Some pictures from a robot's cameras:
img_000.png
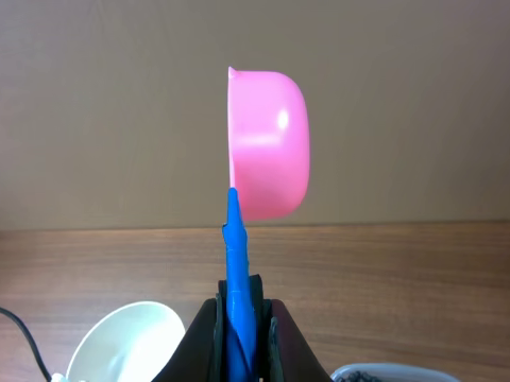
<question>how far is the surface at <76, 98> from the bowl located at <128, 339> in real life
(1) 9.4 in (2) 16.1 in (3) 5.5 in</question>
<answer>(2) 16.1 in</answer>
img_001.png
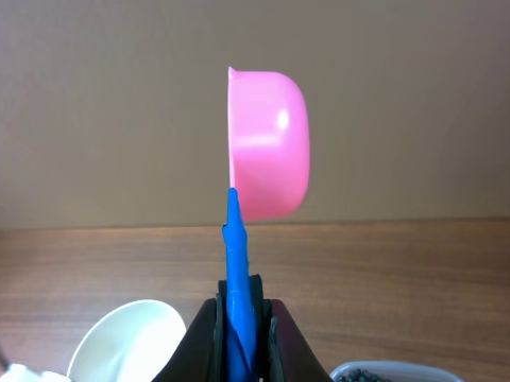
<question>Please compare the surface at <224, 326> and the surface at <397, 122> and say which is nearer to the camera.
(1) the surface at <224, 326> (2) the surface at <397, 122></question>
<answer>(1) the surface at <224, 326></answer>
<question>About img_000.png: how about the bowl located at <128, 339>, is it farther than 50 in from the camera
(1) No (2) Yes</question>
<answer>(1) No</answer>
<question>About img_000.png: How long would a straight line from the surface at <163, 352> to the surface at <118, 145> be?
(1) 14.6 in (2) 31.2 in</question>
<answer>(1) 14.6 in</answer>
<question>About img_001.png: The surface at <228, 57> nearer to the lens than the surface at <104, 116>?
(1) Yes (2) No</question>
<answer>(1) Yes</answer>
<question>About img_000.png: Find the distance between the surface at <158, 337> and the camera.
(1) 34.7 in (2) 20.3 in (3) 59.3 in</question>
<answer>(2) 20.3 in</answer>
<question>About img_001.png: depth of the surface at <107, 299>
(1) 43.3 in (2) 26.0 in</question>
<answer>(2) 26.0 in</answer>
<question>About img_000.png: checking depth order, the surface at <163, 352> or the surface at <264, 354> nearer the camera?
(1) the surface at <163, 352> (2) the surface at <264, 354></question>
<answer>(2) the surface at <264, 354></answer>
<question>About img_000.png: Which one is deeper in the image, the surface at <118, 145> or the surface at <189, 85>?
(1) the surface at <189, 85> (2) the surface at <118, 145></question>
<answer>(2) the surface at <118, 145></answer>
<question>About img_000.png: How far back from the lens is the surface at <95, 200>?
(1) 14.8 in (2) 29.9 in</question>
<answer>(2) 29.9 in</answer>
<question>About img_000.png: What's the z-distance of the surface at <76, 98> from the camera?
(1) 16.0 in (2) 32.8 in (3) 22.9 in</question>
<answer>(3) 22.9 in</answer>
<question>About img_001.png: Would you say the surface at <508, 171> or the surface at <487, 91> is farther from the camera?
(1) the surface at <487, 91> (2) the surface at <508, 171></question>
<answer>(2) the surface at <508, 171></answer>
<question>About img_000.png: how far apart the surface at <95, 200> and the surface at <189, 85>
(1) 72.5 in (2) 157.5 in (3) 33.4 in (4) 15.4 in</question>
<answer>(4) 15.4 in</answer>
